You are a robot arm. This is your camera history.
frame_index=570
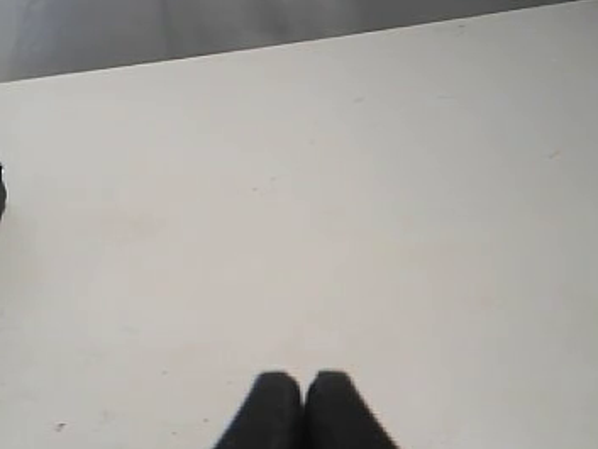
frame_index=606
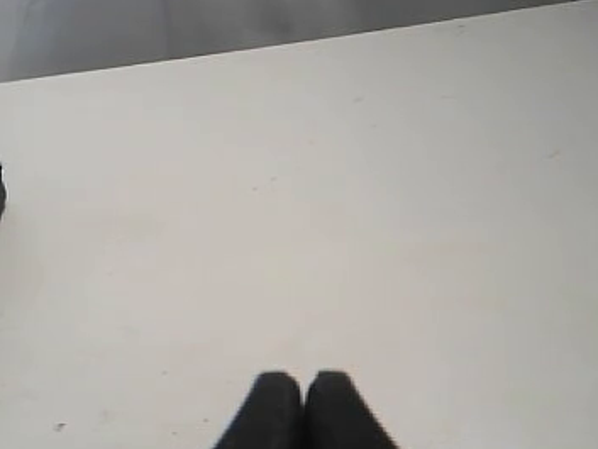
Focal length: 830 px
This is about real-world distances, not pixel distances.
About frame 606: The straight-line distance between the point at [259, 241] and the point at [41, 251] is 12.6cm.
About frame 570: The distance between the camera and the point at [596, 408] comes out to 33.3cm.
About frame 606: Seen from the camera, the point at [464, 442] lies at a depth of 32.6cm.
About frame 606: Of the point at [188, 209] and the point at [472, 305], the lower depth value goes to the point at [472, 305].
